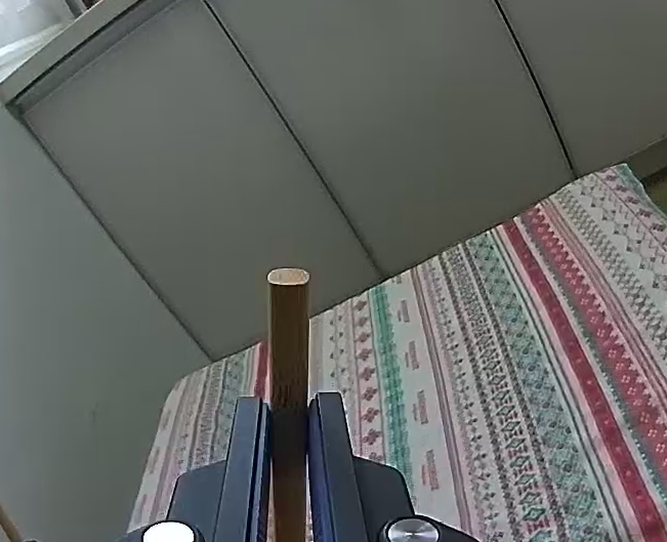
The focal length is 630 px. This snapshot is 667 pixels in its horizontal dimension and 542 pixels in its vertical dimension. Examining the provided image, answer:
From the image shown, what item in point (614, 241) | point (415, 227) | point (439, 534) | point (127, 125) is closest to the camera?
point (439, 534)

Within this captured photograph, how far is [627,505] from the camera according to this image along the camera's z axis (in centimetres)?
35.0

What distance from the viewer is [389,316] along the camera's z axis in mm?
669

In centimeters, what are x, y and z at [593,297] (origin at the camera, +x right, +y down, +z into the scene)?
(22.7, 2.4, 51.9)

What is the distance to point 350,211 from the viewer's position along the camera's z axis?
3.704 ft

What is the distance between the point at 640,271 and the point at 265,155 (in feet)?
2.343

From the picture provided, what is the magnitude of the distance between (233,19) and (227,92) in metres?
0.125

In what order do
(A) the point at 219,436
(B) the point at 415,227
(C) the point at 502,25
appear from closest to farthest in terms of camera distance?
(A) the point at 219,436
(C) the point at 502,25
(B) the point at 415,227

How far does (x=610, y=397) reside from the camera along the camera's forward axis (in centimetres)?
43.2

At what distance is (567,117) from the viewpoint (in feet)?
3.396

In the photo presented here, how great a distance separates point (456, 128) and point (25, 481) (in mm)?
862

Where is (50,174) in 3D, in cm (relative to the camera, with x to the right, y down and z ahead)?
(-51.0, -17.3, 105.4)

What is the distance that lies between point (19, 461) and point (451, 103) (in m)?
0.859

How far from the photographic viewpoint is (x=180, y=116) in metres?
1.036

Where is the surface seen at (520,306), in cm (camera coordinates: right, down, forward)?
(17.3, 3.4, 56.6)

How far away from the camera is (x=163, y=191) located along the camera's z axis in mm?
1110

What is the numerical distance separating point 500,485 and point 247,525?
38.6 centimetres

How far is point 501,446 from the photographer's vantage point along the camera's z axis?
0.456 metres

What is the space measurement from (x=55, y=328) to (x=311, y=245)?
1.594ft

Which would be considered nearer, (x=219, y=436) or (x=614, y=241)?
(x=614, y=241)

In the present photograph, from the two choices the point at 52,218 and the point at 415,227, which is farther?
the point at 415,227

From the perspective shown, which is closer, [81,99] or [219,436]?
[219,436]

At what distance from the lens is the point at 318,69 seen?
996 millimetres
